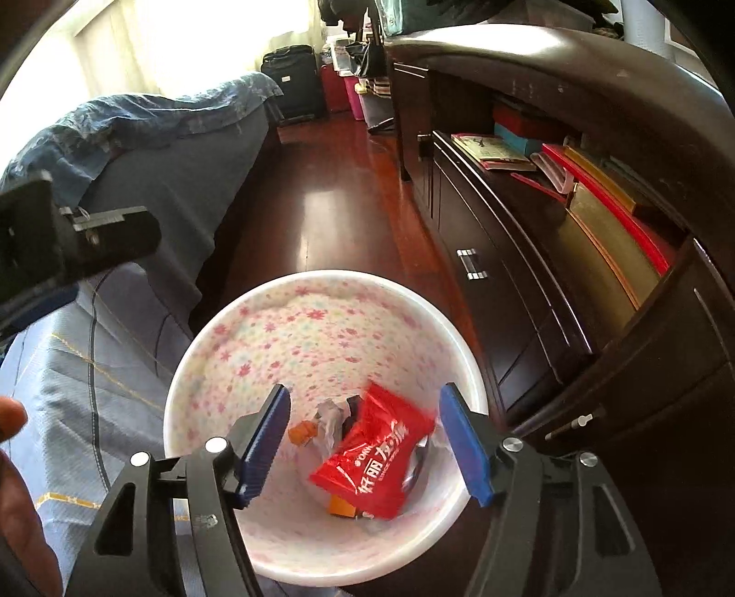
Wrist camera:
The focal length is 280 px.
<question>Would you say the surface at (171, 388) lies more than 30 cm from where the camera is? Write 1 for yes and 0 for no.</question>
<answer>0</answer>
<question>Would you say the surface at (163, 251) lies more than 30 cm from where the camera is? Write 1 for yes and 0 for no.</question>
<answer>1</answer>
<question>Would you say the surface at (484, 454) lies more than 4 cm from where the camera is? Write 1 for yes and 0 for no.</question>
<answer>1</answer>
